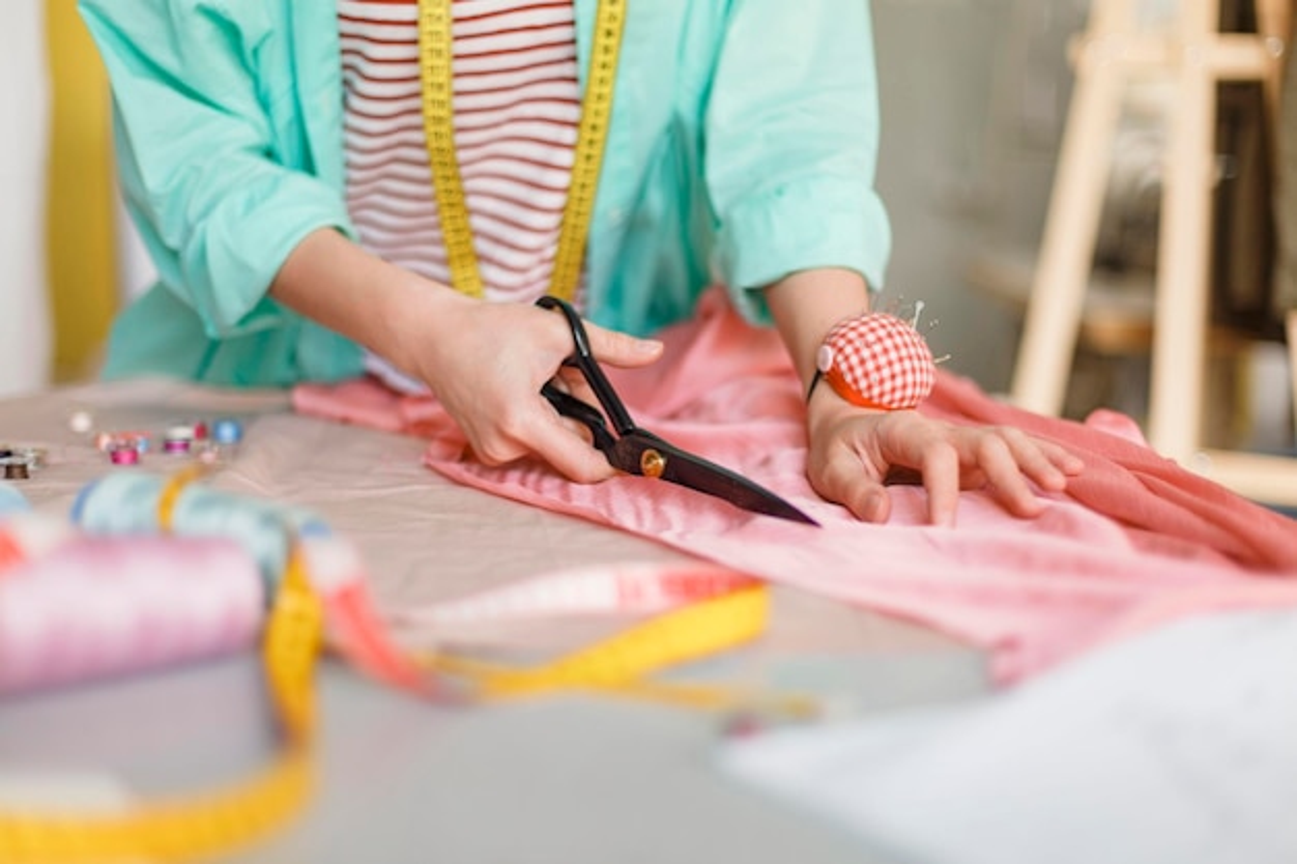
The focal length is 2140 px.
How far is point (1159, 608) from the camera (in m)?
0.961
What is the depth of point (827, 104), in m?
1.519
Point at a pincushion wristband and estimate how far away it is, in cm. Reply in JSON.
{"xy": [875, 363], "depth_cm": 127.2}
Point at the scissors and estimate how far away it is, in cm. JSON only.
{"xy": [647, 444], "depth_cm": 120.8}
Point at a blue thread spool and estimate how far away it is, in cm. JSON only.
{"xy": [195, 516], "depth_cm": 98.4}
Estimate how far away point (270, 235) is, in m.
1.402
